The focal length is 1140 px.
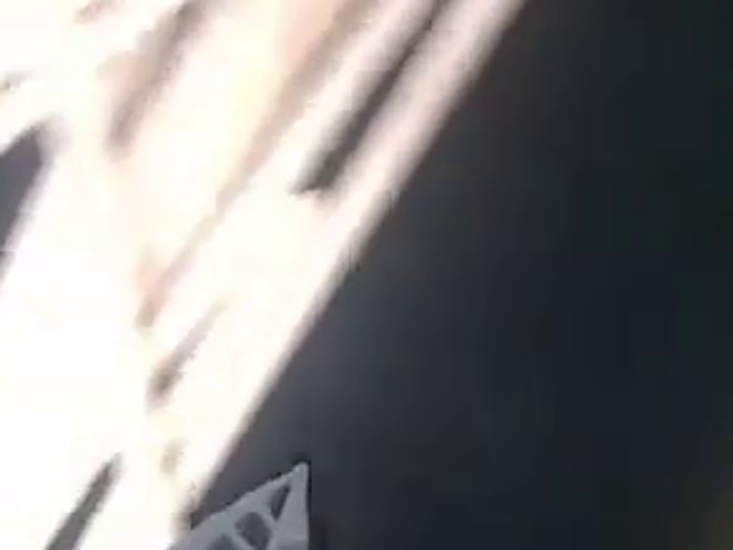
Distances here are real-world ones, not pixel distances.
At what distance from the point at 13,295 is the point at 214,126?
47 millimetres

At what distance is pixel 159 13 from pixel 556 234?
7.7 cm

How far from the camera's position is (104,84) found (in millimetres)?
201

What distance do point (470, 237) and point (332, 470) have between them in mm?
48

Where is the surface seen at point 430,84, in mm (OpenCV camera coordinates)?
(11, -32, 194)

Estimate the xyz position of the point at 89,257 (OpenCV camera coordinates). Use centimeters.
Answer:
(-4.8, -0.3, 20.5)

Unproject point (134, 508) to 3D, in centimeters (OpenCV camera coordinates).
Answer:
(-4.2, 4.3, 21.0)

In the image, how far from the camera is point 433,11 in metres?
0.19

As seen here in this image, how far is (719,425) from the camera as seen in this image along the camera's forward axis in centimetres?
19.1

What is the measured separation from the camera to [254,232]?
20.0 centimetres

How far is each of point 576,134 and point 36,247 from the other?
0.315ft

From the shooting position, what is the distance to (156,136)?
201 mm

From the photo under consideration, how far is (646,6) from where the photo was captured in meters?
0.19

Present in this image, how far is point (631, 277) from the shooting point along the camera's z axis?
0.19 m

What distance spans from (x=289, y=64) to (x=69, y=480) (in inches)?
3.35

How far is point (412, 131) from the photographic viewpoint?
0.641ft

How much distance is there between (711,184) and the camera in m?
0.19

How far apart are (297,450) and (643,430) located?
0.201 feet
